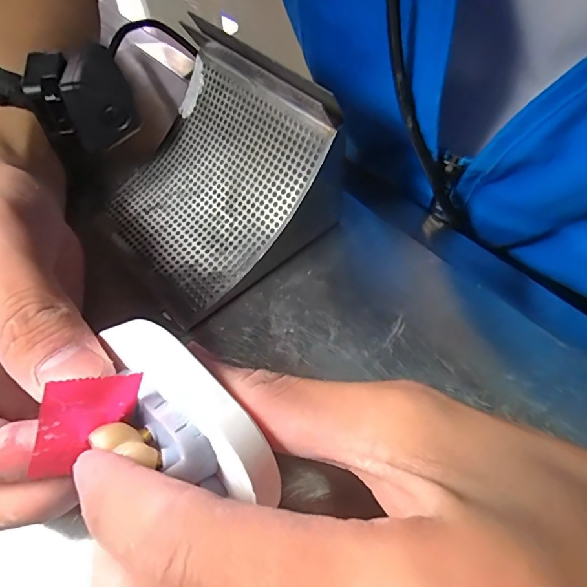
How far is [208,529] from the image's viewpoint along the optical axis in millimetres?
71

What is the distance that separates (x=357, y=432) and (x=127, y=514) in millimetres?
50

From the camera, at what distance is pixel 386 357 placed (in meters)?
0.194

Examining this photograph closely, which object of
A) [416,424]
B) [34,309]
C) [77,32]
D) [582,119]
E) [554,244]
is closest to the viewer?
[416,424]

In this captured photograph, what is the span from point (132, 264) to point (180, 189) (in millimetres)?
47

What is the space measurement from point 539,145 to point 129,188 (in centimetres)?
20.1

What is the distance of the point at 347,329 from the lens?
0.665 ft

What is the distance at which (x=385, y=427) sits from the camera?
10.1 centimetres

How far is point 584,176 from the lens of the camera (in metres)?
0.191

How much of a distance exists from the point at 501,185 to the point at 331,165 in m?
0.085

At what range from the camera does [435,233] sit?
250 mm

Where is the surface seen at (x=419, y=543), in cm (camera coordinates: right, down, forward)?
(1.8, 3.5, 6.2)

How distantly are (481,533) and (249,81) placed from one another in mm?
207

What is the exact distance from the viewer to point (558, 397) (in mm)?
179

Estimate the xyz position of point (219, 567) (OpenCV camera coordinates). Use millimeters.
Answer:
(-11, 41, 67)

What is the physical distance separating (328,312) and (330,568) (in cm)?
15.0

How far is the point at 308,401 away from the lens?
0.365 feet

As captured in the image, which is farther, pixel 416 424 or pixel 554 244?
pixel 554 244

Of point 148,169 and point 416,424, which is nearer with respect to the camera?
point 416,424

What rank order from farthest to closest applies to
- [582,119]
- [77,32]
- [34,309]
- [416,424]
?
[77,32] → [582,119] → [34,309] → [416,424]

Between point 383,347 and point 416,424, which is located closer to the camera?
point 416,424

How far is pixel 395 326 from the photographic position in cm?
20.2

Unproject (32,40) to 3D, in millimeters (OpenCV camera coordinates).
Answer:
(-156, -151, 274)
